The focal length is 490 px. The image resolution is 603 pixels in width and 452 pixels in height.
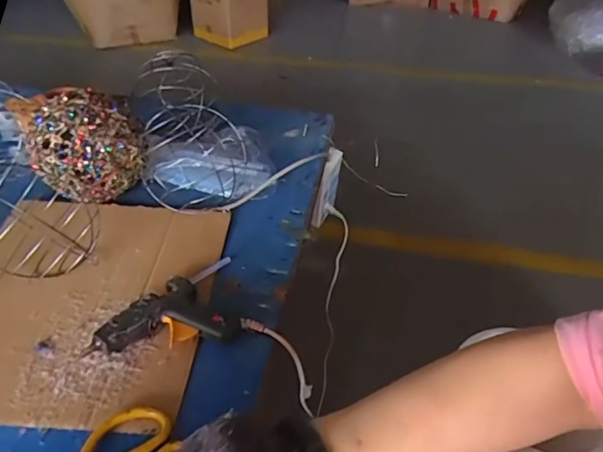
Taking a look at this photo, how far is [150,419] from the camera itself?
459 millimetres

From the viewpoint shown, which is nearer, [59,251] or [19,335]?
[19,335]

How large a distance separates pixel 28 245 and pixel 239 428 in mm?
474

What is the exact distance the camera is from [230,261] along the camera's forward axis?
62.9cm

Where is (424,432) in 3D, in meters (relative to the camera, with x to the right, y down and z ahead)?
(0.085, 0.142, 0.336)

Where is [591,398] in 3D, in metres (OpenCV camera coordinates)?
(0.194, 0.115, 0.326)

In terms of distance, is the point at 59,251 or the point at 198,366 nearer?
the point at 198,366

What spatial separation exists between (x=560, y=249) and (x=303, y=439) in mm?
1999

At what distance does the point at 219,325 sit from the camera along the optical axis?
0.52 meters

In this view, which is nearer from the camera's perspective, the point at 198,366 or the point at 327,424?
the point at 327,424

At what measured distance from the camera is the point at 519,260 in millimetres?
1957

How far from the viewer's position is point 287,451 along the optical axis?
0.31 meters

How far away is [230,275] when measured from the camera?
0.62 metres

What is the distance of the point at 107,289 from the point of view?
23.60 inches

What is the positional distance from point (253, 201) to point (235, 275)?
0.500 ft

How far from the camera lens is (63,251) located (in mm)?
646

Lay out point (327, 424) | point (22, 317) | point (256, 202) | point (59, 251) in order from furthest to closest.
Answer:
point (256, 202)
point (59, 251)
point (22, 317)
point (327, 424)

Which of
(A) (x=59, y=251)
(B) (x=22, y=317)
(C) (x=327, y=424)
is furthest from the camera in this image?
(A) (x=59, y=251)

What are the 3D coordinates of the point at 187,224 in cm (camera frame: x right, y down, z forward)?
(-15.7, -0.2, 67.5)

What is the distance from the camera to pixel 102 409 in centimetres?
47.1

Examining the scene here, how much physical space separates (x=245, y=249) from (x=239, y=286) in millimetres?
64

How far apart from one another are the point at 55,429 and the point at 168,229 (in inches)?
11.21

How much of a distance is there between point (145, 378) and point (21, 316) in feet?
0.61
